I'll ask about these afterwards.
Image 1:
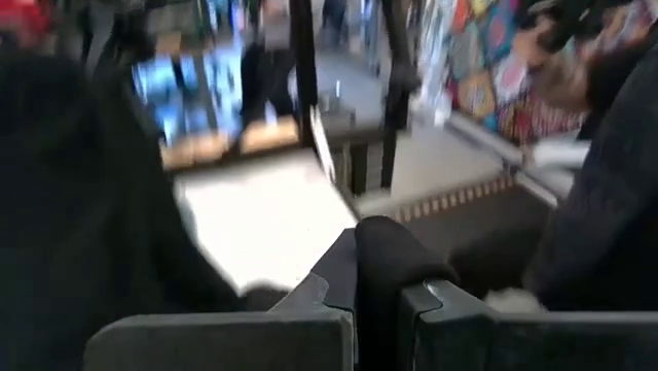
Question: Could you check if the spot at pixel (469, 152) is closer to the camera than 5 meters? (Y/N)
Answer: Y

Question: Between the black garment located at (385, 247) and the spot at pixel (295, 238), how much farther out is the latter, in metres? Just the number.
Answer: 0.51

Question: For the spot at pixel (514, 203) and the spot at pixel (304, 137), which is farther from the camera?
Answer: spot at pixel (514, 203)

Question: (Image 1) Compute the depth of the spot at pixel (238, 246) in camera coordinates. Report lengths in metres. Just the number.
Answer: 0.58

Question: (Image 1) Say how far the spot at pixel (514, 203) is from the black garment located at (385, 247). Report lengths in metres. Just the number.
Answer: 2.32

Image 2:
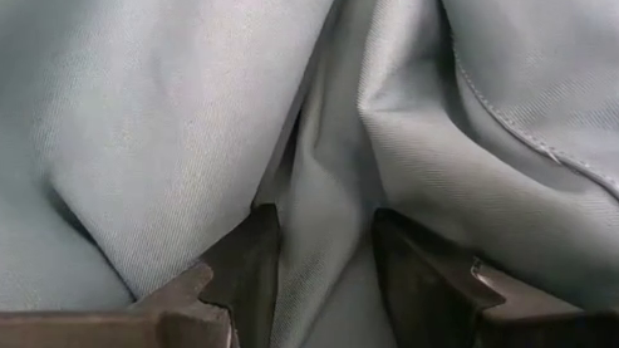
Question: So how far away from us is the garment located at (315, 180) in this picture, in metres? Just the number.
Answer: 0.11

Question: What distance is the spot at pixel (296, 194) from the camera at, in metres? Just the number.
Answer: 0.11

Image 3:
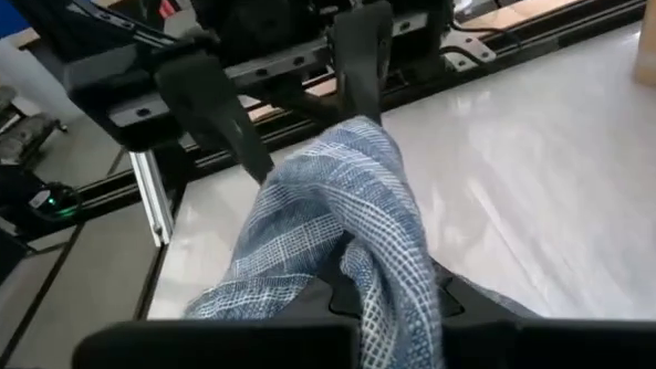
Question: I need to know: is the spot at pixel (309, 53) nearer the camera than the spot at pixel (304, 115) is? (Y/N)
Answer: Y

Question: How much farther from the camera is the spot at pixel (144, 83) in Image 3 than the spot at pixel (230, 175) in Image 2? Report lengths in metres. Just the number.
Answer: 0.07

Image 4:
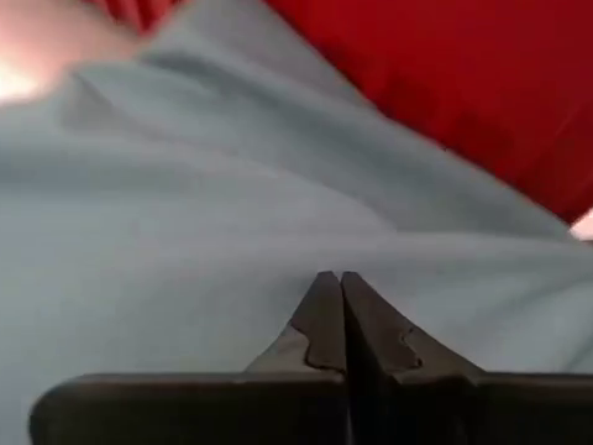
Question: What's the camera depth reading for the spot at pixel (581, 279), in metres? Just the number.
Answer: 0.15

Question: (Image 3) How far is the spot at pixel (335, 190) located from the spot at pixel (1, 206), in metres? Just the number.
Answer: 0.61

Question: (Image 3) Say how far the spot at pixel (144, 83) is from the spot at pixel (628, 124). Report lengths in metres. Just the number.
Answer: 0.41

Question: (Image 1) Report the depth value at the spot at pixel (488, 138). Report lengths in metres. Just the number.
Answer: 2.63

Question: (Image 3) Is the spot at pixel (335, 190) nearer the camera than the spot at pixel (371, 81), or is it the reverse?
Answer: spot at pixel (335, 190)

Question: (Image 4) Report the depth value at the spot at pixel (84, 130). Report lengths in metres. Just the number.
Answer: 0.17

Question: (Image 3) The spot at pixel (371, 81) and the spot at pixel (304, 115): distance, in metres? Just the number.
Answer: 0.31

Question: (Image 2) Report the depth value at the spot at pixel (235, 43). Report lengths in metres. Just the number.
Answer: 0.10

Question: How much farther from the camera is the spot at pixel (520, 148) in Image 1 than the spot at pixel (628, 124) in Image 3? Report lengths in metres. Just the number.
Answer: 2.04

